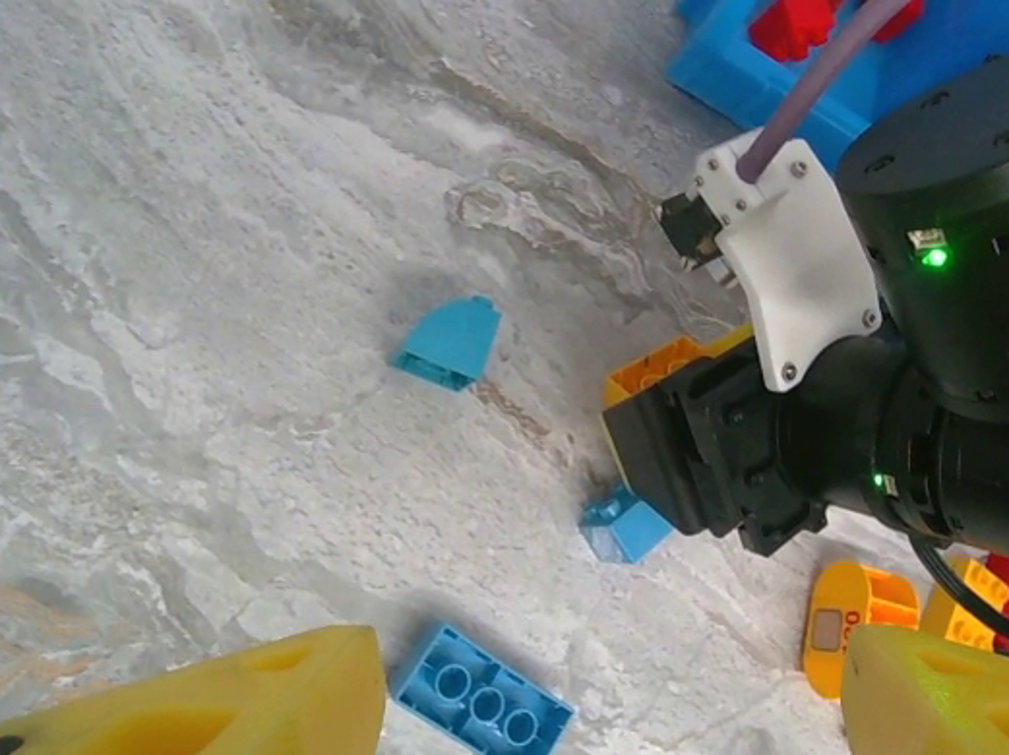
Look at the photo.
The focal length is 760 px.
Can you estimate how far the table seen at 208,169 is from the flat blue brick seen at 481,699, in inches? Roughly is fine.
9 in
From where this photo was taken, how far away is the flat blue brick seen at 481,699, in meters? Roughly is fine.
0.28 m
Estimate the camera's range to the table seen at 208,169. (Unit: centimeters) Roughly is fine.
29 cm
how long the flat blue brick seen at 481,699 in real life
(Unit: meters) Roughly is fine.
0.07 m
